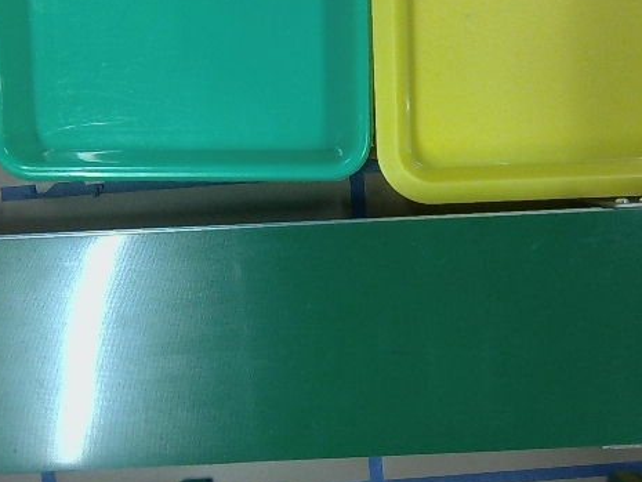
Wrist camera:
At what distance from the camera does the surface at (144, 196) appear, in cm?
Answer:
46
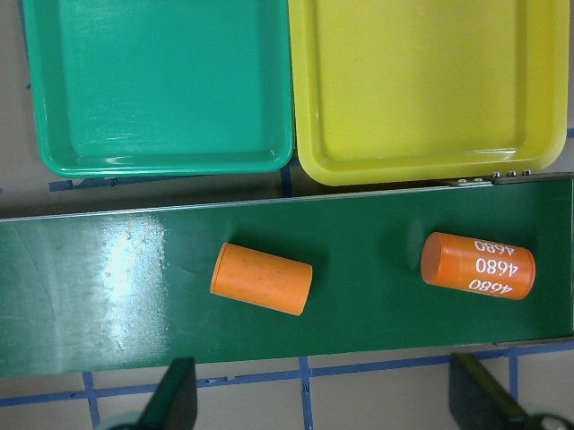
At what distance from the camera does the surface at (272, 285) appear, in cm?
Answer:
36
